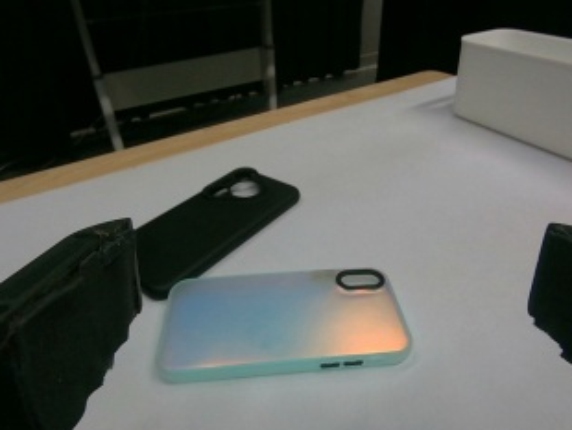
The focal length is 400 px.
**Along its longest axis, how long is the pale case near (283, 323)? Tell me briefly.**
close to 15 cm

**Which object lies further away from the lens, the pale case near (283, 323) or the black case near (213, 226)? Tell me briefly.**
Looks like the black case.

